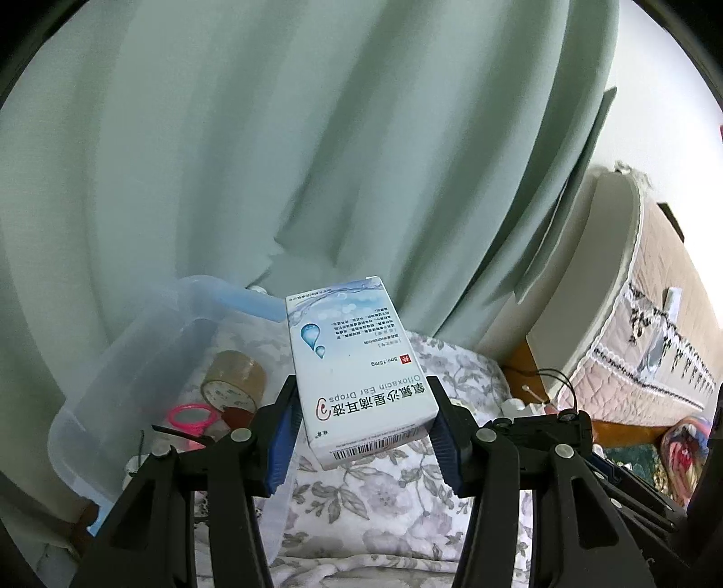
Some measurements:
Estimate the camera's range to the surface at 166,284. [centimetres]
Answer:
~34.1 cm
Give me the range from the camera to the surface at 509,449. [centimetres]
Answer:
~6.7 cm
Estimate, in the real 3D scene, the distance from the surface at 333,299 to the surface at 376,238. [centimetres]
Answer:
~39.0 cm
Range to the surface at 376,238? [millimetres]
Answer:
~491 mm
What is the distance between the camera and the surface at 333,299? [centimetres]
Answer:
~12.4 cm
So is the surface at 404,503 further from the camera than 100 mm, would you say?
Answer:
Yes
